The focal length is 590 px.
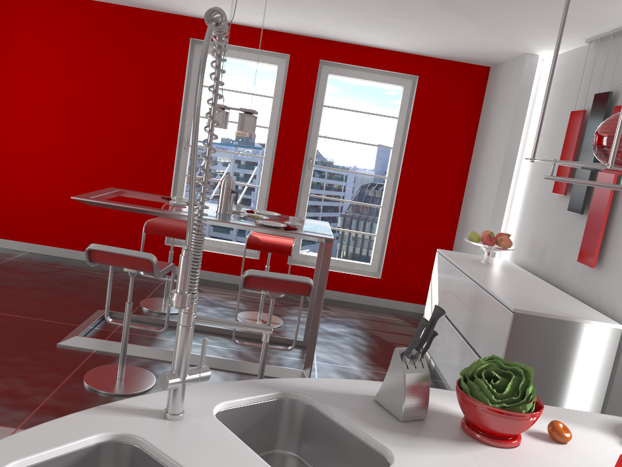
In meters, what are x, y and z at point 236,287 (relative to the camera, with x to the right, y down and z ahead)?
(-0.77, 0.56, 6.06)

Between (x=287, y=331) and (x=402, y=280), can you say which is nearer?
(x=287, y=331)

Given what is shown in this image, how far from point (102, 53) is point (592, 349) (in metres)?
5.06

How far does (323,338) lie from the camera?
4909 mm

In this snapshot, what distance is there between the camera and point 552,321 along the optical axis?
126 inches

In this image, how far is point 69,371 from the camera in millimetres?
3509

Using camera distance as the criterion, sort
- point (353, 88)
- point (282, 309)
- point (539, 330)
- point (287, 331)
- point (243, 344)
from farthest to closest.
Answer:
point (353, 88), point (282, 309), point (287, 331), point (243, 344), point (539, 330)

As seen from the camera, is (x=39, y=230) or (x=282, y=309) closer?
(x=282, y=309)

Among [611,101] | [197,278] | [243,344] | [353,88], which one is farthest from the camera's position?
[353,88]

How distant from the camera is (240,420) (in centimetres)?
156

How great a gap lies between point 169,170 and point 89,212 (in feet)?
3.11

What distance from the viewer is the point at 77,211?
6.04 meters

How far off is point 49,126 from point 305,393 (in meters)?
5.24

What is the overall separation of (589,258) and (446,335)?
1.13 m

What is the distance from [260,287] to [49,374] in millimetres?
1382

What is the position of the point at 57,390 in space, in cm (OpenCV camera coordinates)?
(-142, 88, 325)

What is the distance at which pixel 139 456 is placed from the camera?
50.4 inches

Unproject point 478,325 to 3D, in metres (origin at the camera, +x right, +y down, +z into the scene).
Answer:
(1.05, 0.58, 3.68)

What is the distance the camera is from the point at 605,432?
68.5 inches

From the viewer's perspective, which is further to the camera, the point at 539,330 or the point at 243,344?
the point at 243,344

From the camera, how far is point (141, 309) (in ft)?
16.0

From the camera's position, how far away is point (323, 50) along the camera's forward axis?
19.2 feet

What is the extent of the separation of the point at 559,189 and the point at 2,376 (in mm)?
3850
